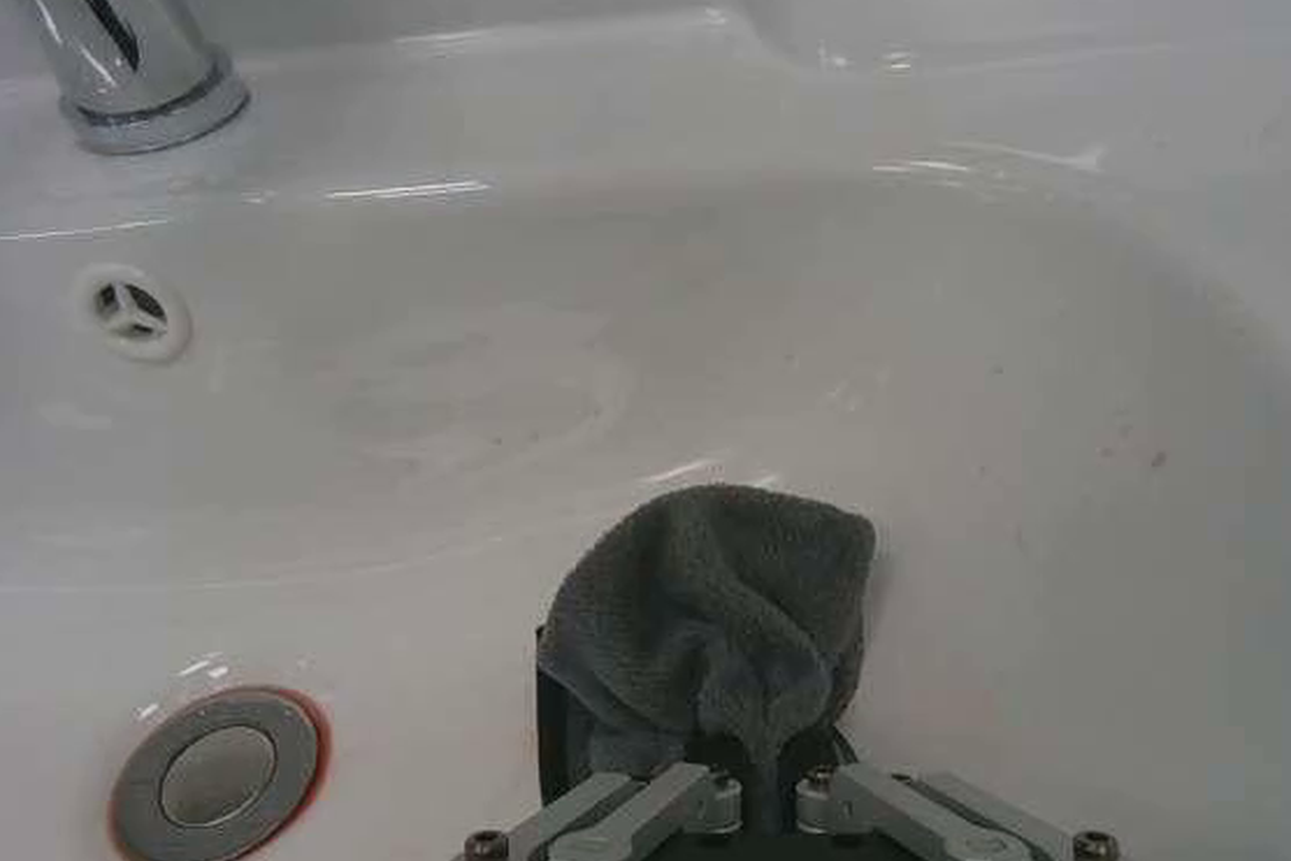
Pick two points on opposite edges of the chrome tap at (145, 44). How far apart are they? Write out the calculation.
Real size: about 4.1 cm
Endpoints: (58, 80), (196, 24)
Size in the image = sqrt((196 - 58)^2 + (80 - 24)^2) = 149 px
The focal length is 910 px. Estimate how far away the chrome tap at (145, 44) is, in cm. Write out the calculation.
Distance = focal length * real size / size in the image = 910 * 4.1 / 149 = 25.0 cm
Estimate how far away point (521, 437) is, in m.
0.278
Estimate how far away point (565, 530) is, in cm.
28.2
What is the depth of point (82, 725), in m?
0.284
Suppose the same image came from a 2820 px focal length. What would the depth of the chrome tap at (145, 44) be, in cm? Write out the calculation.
Distance = focal length * real size / size in the image = 2820 * 4.1 / 149 = 77.6 cm
